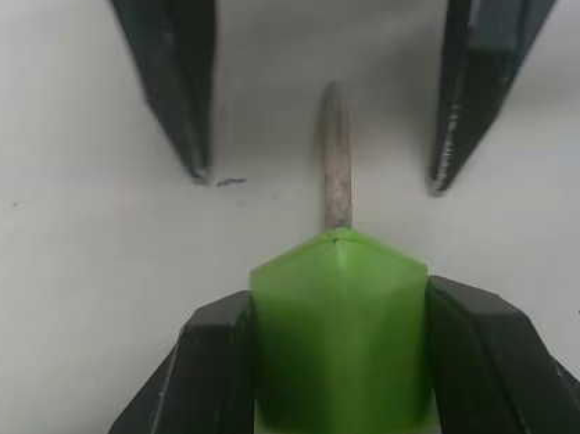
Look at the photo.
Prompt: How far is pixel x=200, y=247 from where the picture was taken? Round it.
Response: 11 cm.

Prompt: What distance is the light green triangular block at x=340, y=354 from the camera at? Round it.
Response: 8 cm.

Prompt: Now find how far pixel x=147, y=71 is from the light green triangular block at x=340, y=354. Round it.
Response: 6 cm.

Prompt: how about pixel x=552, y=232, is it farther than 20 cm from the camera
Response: No.

